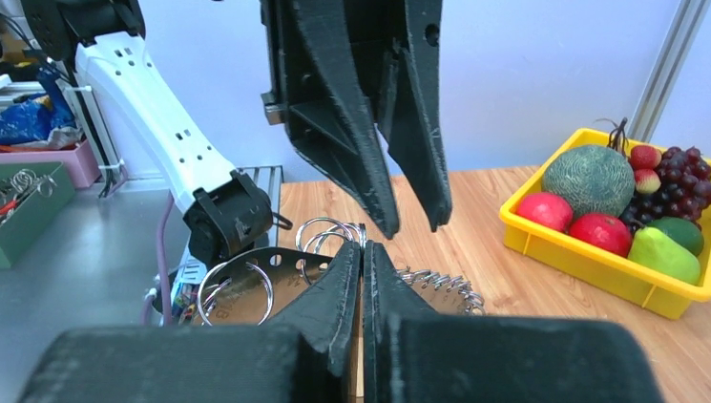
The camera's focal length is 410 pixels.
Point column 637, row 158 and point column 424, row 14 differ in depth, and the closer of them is point column 424, row 14.
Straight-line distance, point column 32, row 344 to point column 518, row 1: 82.1 centimetres.
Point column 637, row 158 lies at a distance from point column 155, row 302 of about 69.7 centimetres.
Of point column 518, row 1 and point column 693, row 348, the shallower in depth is point column 693, row 348.
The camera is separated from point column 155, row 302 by 50.4 centimetres.
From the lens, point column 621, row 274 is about 48.2 centimetres away.
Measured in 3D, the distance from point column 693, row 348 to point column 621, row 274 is 10.1 centimetres.
